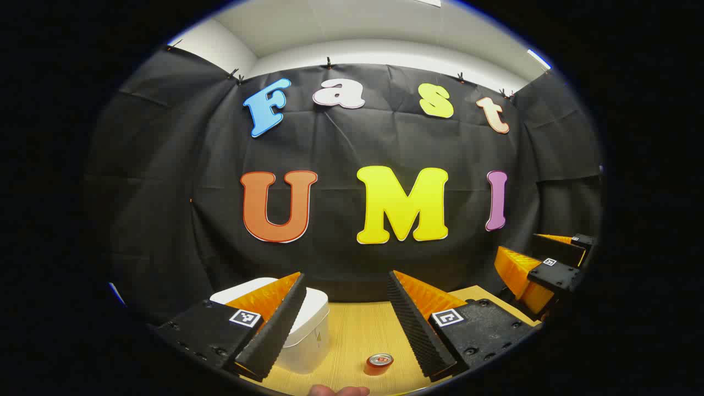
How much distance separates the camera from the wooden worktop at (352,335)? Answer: ~413 mm
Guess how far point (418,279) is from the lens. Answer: ~574 mm
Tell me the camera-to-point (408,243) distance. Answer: ~566 mm
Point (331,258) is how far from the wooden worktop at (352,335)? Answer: ~321 mm
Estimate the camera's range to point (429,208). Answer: ~567 mm
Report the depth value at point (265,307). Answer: ~78 mm
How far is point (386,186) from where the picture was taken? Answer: ~572 mm
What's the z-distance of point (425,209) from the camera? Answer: ~567 mm
